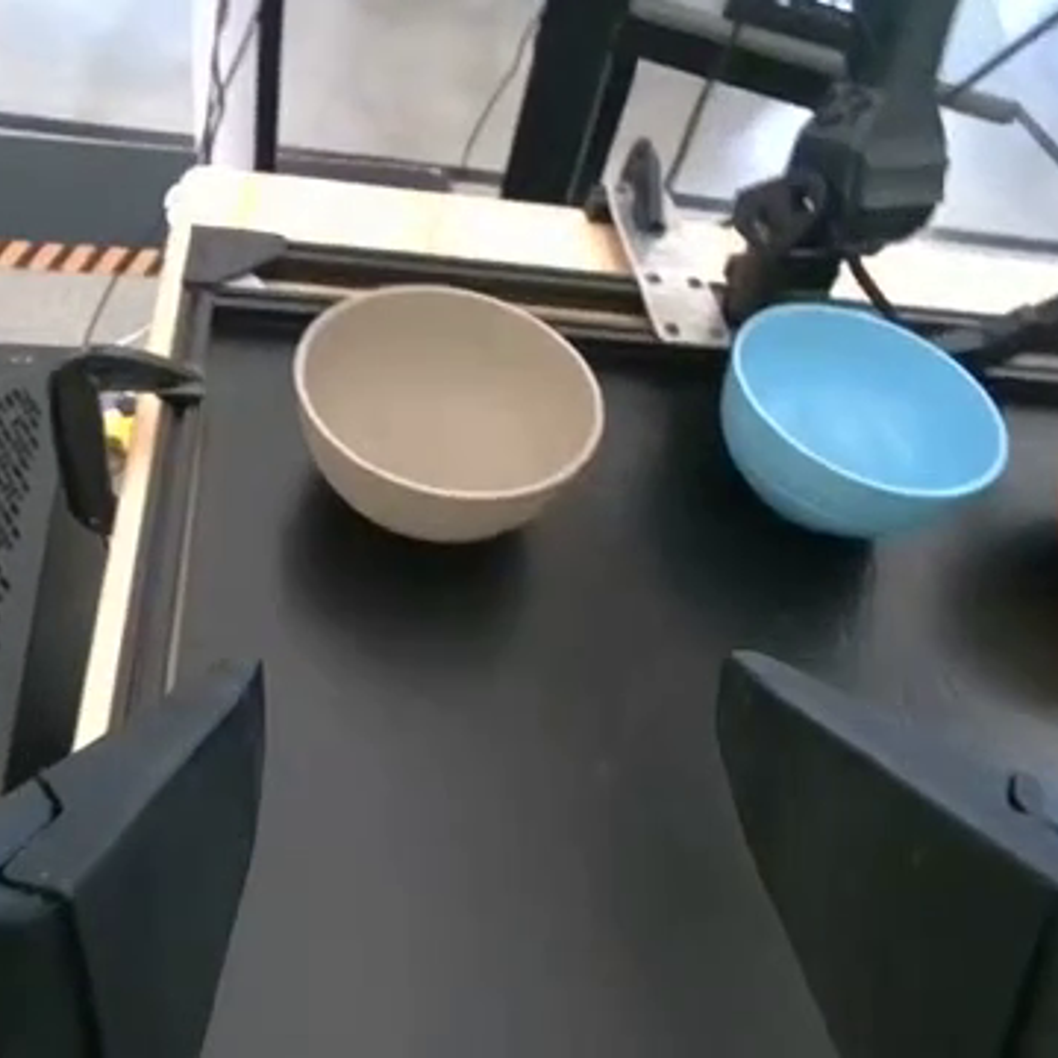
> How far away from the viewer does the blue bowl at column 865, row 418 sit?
55.1 cm
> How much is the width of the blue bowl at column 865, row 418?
15.0 cm
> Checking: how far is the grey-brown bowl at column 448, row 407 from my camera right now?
51.3 cm
